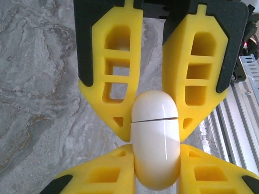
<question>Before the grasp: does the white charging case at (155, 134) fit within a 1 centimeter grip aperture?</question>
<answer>No</answer>
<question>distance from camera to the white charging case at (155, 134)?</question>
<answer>0.07 meters</answer>
